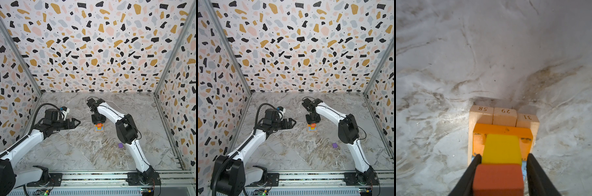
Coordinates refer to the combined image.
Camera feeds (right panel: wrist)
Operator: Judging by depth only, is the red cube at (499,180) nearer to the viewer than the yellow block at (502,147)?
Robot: yes
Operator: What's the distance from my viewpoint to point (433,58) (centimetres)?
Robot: Roughly 11.2 centimetres from the viewpoint.
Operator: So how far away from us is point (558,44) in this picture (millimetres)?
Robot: Roughly 98 millimetres.
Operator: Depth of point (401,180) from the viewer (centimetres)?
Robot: Roughly 18.0 centimetres from the viewpoint.
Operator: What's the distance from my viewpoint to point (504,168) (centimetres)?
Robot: Point (504,168) sits about 7.1 centimetres away.
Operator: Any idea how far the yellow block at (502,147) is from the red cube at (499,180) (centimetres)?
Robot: Somewhere around 2.4 centimetres.
